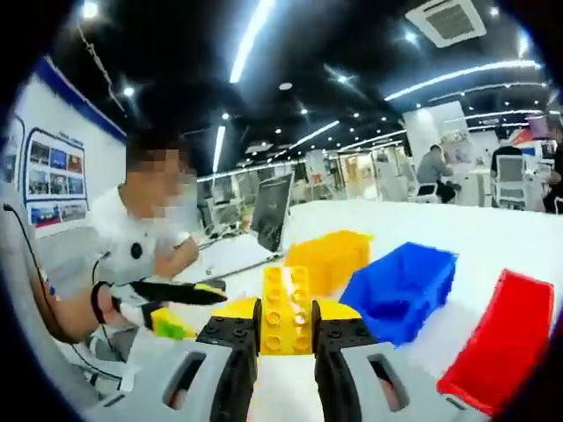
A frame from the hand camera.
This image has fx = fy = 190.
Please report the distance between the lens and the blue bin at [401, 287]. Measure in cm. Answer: The blue bin at [401, 287] sits 25 cm from the camera.
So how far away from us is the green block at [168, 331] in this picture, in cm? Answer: From the viewpoint of this photo, the green block at [168, 331] is 12 cm away.
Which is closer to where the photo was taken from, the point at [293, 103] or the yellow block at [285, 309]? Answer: Comparing the point at [293, 103] with the yellow block at [285, 309], the nearer to the camera is the yellow block at [285, 309].
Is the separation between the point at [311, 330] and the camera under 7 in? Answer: Yes.
